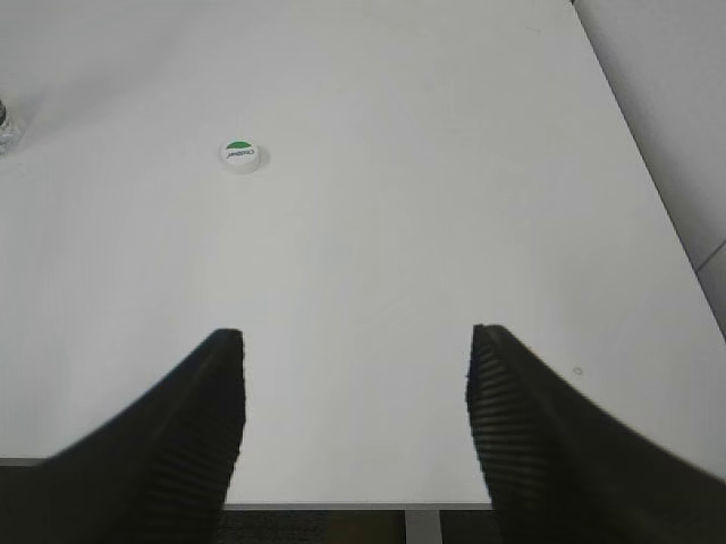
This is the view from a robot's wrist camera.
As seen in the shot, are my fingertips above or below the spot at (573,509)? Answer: Above.
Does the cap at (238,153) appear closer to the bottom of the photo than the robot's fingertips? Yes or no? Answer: No.
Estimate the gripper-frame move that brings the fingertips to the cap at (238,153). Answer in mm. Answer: 101 millimetres to the left, 53 millimetres down, 391 millimetres forward.
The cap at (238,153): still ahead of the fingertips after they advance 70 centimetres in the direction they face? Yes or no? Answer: No.
